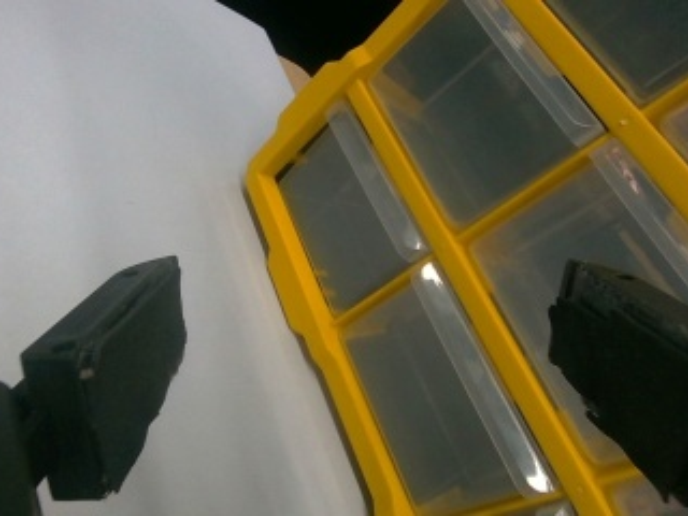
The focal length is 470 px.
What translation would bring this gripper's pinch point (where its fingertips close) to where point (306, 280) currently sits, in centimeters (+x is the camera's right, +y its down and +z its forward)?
(-2.7, 0.8, 18.6)

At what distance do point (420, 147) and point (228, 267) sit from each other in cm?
13.6

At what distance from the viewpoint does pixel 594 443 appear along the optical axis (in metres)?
0.203

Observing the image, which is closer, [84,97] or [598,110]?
[598,110]

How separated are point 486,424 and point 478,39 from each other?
190 millimetres

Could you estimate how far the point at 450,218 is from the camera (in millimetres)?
249

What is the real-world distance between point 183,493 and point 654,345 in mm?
191

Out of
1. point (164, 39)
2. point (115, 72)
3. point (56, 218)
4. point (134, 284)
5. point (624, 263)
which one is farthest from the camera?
point (164, 39)

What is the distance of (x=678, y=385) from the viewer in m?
0.067

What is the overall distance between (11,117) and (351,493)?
0.275 meters

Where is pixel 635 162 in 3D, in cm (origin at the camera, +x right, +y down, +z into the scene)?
(11.8, -3.9, 19.5)

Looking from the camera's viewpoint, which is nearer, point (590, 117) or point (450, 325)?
point (590, 117)

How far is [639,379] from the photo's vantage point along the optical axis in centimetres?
7.4

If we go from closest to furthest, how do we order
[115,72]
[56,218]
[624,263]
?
[624,263] < [56,218] < [115,72]

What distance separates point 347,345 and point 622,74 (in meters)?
0.194

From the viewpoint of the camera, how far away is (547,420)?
0.689 ft

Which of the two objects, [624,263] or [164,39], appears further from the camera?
[164,39]

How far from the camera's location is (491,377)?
22.3 centimetres

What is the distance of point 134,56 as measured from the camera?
34.2cm

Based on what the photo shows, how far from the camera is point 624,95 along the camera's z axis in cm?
19.9

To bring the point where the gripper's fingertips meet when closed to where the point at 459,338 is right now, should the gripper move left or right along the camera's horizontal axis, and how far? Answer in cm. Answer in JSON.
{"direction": "right", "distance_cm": 5.3}

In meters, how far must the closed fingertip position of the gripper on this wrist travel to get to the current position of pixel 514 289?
0.140

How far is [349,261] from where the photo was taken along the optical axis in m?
0.288

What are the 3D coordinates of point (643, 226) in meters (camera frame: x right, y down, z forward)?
(0.119, -0.012, 0.192)

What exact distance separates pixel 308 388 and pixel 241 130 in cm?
22.6

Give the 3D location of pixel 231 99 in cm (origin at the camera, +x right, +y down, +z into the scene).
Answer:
(-10.0, -13.9, 40.6)

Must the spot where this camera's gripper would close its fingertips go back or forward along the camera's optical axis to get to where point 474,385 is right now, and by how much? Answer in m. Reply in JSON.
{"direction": "forward", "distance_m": 0.113}
